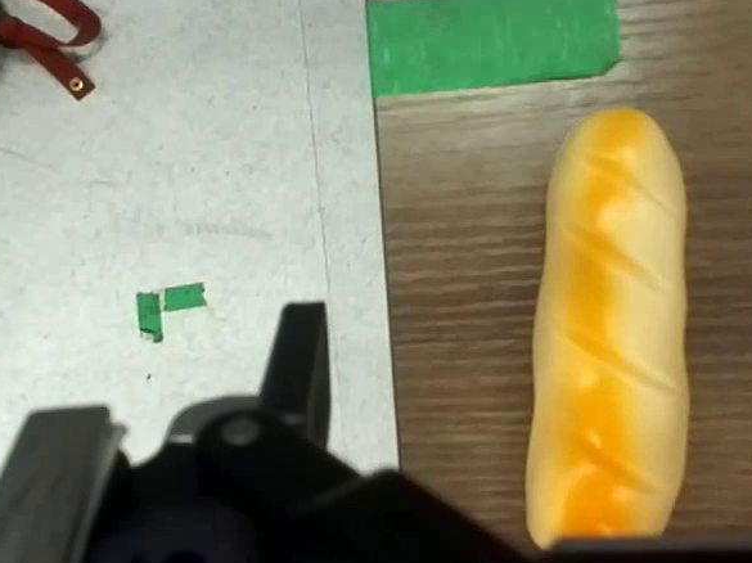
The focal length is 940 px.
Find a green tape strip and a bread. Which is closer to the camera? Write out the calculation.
Green tape strip: at (530, 34), depth ~ 23.4 cm
Bread: at (609, 316), depth ~ 19.5 cm
Compare the depths: 19.5 < 23.4
Closer to the camera: bread
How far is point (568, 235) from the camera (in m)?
0.205
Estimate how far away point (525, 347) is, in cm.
23.0
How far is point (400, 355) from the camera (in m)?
0.233
